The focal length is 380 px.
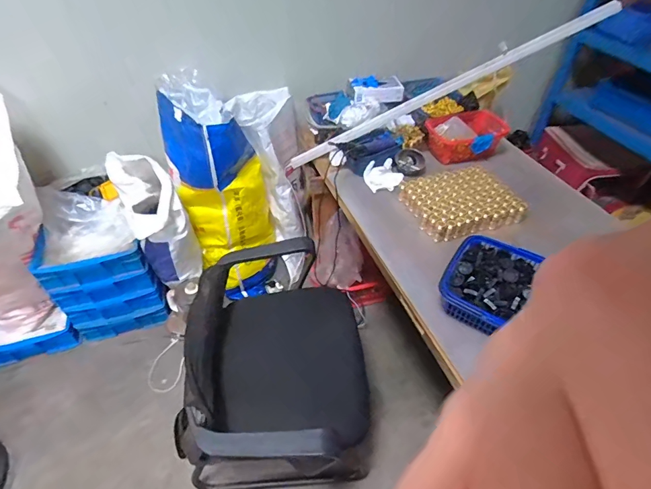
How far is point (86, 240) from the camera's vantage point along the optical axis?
146.6 cm

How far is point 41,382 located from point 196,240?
0.79 metres

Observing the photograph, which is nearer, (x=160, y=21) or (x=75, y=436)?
(x=75, y=436)

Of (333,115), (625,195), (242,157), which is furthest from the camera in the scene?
(625,195)

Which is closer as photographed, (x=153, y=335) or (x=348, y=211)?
(x=348, y=211)

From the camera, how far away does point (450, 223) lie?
114.0 cm

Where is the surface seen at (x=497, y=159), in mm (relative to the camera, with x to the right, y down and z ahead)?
(635, -312, 1416)

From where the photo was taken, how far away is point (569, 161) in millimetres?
1972

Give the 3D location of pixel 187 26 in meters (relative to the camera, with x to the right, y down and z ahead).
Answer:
(-0.580, -0.917, 1.616)

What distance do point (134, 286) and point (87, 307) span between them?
0.609ft

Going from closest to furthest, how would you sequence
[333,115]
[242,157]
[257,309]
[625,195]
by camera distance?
[257,309] → [242,157] → [333,115] → [625,195]

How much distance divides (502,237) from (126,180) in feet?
4.32

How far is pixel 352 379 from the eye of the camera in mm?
1240

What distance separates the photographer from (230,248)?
1530 mm

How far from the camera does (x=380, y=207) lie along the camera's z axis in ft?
4.21

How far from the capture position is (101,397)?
4.876 feet

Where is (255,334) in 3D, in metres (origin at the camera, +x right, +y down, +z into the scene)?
(-0.226, 0.292, 1.246)

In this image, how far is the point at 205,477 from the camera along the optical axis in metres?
1.20

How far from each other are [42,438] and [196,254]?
817 mm

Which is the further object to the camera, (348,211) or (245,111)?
(245,111)

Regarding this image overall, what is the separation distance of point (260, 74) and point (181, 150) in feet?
2.20

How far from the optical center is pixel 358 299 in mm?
1632

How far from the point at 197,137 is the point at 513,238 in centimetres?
104.4
